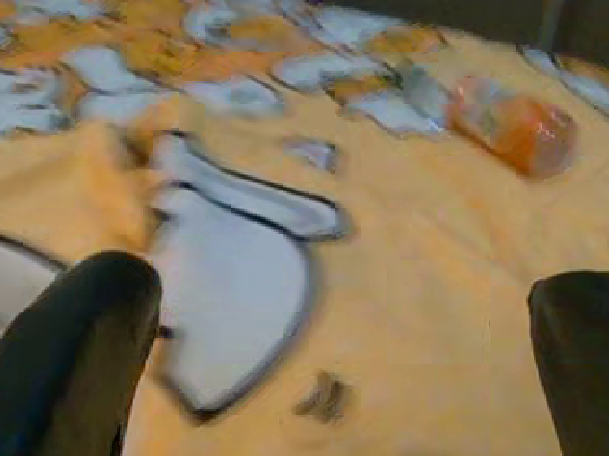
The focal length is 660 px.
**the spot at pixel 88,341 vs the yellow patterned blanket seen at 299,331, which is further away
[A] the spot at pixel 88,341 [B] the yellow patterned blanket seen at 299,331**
B

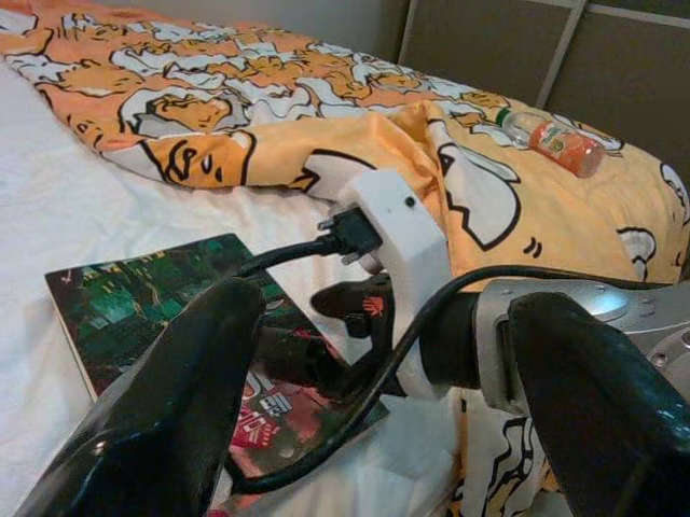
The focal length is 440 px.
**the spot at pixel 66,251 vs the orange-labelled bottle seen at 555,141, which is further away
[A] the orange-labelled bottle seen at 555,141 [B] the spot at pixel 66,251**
A

